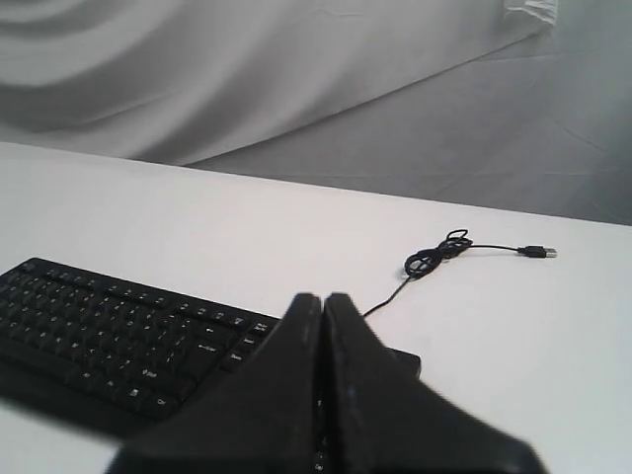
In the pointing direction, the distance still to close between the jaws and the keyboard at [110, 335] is 25.8 cm.
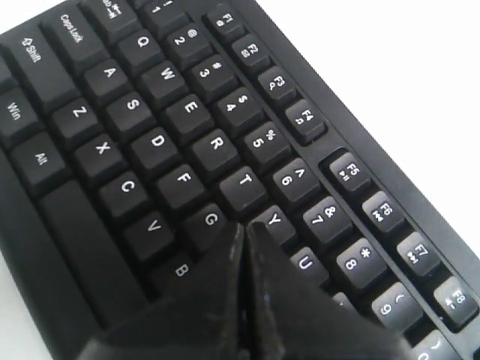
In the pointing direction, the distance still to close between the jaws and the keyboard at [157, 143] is 3.8 cm.
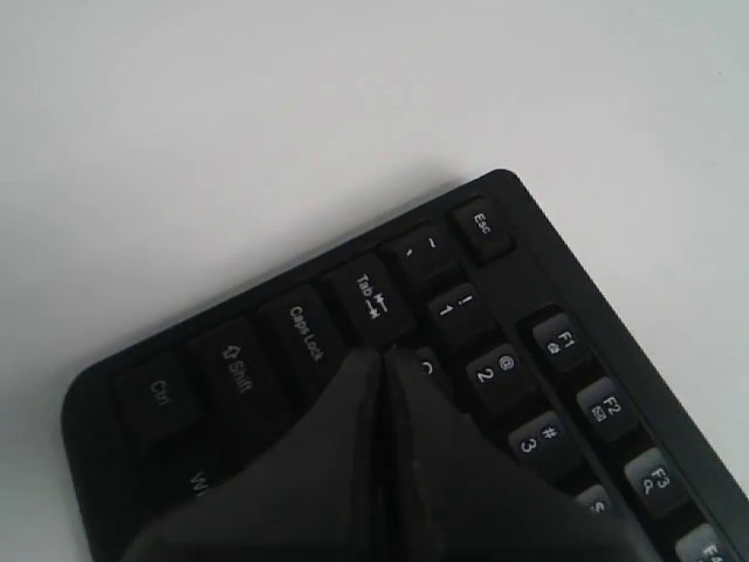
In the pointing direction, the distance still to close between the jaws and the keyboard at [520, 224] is 5.6 cm.
